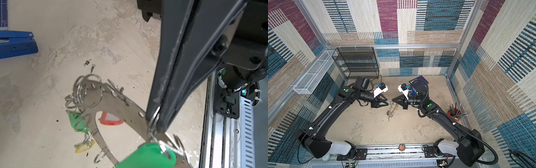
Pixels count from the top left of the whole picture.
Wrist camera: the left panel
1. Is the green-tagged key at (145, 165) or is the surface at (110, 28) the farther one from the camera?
The surface at (110, 28)
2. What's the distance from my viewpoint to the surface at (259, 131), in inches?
Roughly 18.8 inches
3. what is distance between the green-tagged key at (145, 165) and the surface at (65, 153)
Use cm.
Roughly 30.0 centimetres
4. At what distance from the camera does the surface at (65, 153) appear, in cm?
Roughly 36.3 centimetres
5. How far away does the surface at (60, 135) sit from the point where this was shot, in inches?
Roughly 14.8 inches
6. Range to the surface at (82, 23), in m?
Roughly 0.506 metres
